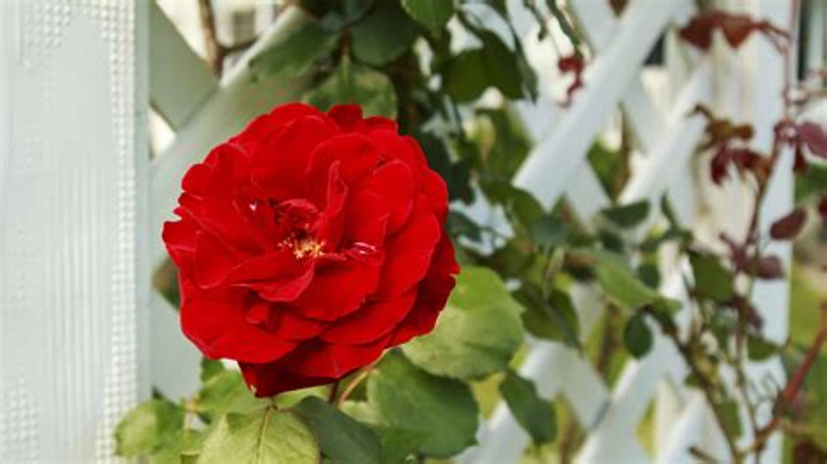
Of the two, the red rose and the green leaf @ (471, 330), which is closest to the camera?
Closer: the red rose

What's the red rose's width?
I'd estimate 84 mm.

Is the green leaf @ (471, 330) small enough across to fit a 79 mm opening? (Y/N)
Y

